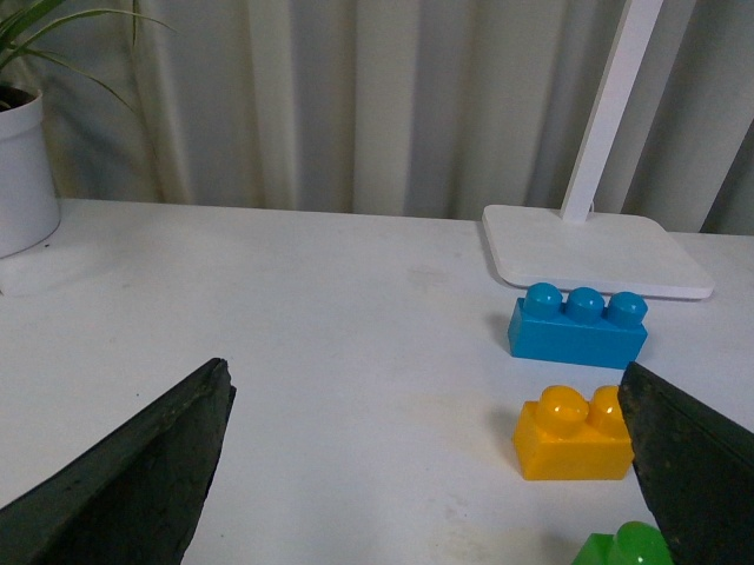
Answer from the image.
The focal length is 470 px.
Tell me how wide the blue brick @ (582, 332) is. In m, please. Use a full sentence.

The real width of the blue brick @ (582, 332) is roughly 0.062 m.

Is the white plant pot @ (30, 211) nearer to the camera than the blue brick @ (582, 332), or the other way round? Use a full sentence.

Of the two, the blue brick @ (582, 332) and the white plant pot @ (30, 211), the one nearest the camera is the blue brick.

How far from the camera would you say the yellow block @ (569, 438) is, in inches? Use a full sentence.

In this image, the depth of the yellow block @ (569, 438) is roughly 10.7 in.

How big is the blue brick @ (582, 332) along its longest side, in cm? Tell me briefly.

End to end, the blue brick @ (582, 332) spans about 10.2 cm.

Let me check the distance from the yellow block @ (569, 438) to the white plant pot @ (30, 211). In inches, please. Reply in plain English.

Straight-line distance, the yellow block @ (569, 438) to the white plant pot @ (30, 211): 21.7 in.

